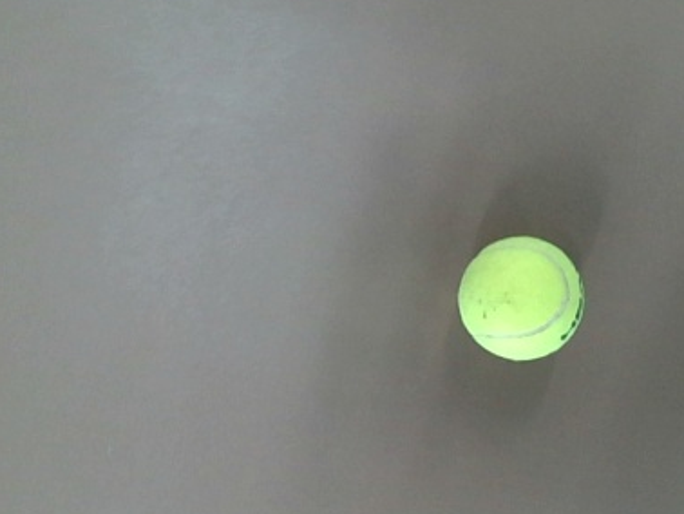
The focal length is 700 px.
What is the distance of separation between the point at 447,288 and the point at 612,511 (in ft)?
0.58

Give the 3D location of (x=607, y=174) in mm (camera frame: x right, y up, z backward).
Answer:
(152, 47, -405)

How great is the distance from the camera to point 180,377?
16.39 inches

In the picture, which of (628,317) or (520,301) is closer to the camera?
(520,301)

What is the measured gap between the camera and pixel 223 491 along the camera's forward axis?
0.42 metres

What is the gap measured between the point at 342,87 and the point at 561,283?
160 millimetres

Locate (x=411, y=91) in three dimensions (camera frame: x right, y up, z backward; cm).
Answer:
(3.9, 9.2, -39.8)

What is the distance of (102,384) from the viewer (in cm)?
41.6

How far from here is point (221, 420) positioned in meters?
0.42

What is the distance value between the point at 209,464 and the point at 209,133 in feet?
0.65

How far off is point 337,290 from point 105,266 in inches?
5.34

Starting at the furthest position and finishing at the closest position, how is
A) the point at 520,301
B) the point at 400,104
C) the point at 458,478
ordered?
the point at 458,478, the point at 400,104, the point at 520,301

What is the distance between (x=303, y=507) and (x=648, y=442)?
217mm

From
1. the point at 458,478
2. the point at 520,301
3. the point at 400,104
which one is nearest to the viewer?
the point at 520,301

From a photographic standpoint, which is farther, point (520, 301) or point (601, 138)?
point (601, 138)

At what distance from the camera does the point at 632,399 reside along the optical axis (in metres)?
0.42

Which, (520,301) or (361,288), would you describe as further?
(361,288)

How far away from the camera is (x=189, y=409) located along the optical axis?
0.42m

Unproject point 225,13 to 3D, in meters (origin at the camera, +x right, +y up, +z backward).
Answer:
(-0.064, 0.133, -0.392)

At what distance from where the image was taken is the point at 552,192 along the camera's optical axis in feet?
1.33

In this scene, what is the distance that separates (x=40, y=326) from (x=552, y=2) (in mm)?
346

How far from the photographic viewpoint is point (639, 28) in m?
0.40

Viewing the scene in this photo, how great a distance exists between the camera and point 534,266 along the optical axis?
1.182 ft
